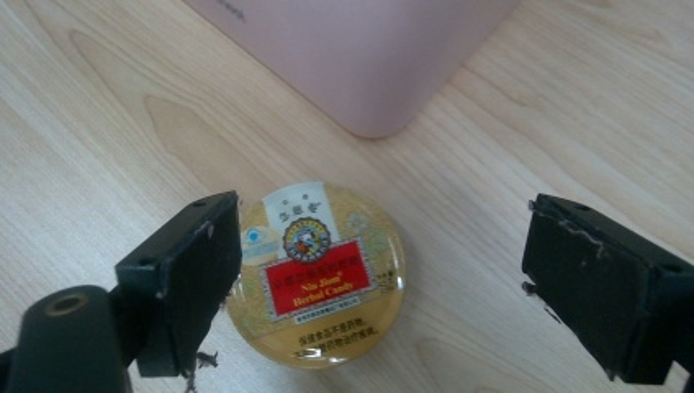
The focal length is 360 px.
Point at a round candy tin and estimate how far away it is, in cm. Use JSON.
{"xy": [315, 302], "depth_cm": 13.1}
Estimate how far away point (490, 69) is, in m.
0.193
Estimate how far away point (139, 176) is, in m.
0.165
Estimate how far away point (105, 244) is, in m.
0.155
